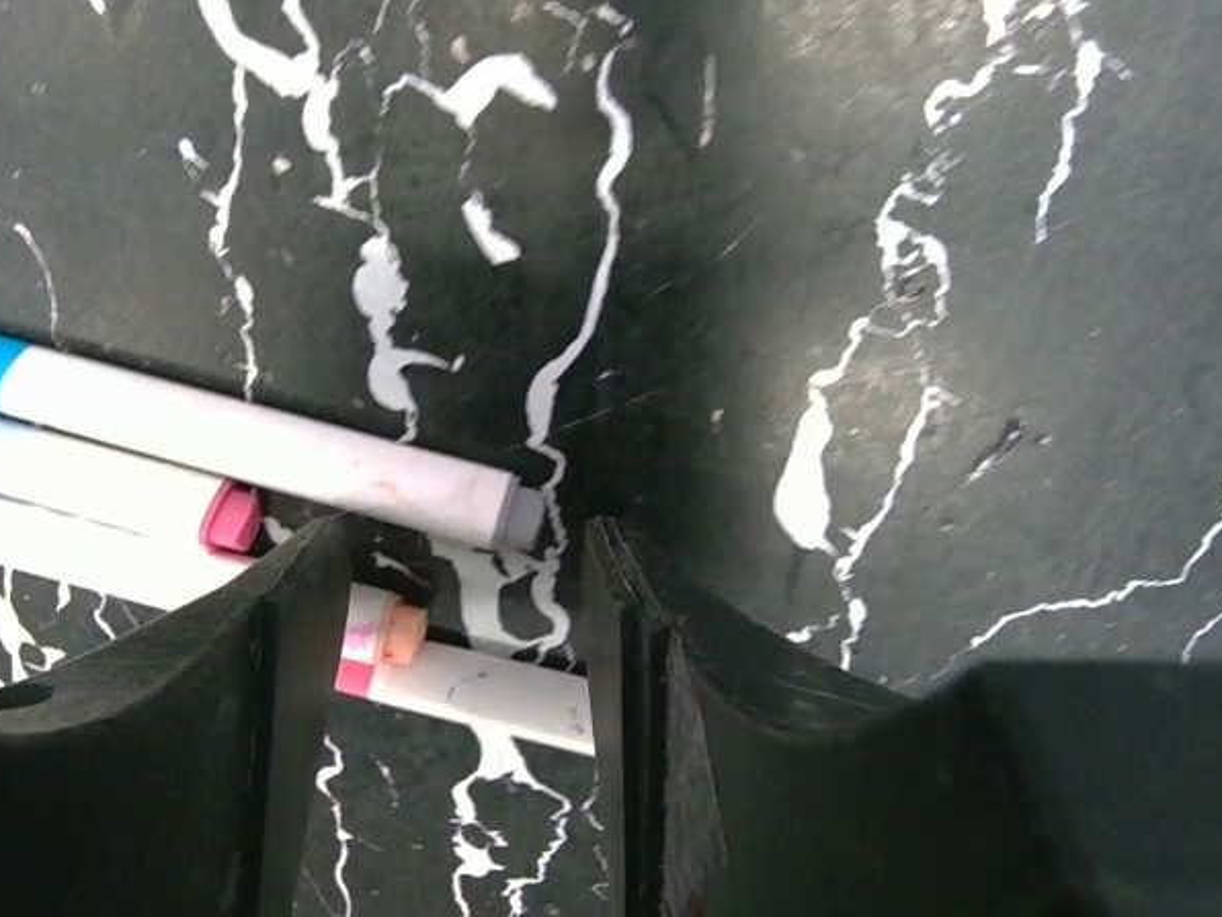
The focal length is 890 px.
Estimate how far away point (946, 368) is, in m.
0.131
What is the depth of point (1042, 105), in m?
0.116
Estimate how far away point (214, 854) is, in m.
0.080
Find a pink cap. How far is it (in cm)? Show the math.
Pixel: (236, 507)
Edges: (222, 550), (243, 486)
Size in pixels = √((243 - 222)² + (550 - 486)²) = 67 px
Physical size ≈ 1.1 cm
Depth = focal length · physical size / size in pixels = 890 · 1.1 / 67 = 14.6 cm
